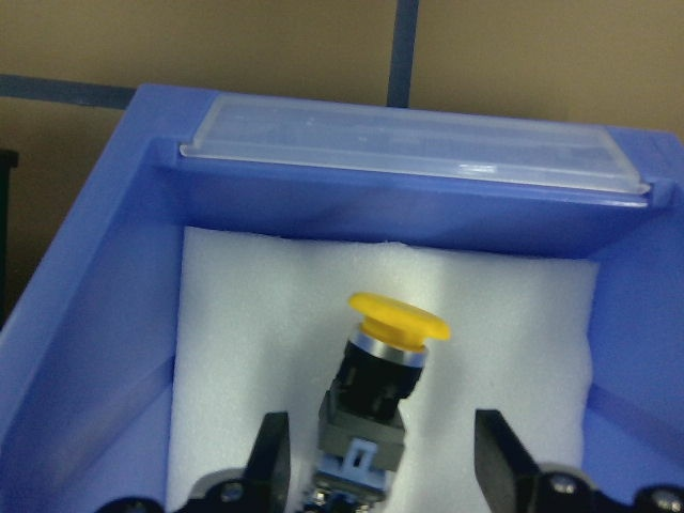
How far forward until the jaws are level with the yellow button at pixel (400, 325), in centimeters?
1.6 centimeters

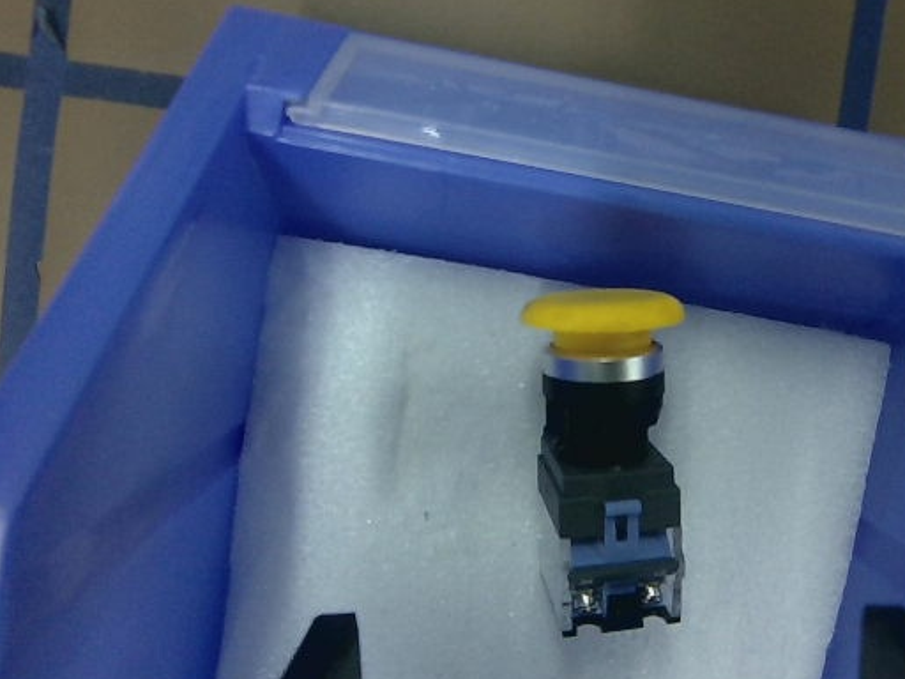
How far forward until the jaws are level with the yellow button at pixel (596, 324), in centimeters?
3.1 centimeters

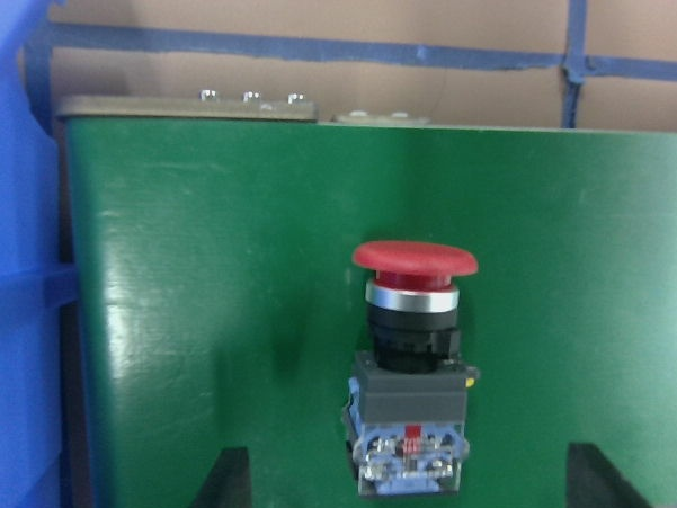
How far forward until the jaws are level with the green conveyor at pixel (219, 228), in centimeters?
1.8 centimeters

